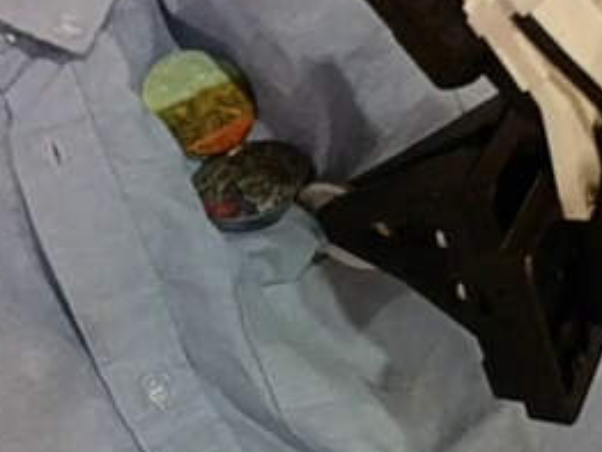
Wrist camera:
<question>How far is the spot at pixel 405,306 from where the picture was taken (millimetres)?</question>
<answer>Approximately 282 mm</answer>
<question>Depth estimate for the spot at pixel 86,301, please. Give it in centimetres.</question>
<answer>Approximately 25.4 cm</answer>
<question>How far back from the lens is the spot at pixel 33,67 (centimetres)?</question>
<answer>Approximately 28.4 cm</answer>
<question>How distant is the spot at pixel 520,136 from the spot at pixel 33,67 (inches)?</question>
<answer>Approximately 7.2 in</answer>
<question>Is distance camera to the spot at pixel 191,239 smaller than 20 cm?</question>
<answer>No</answer>
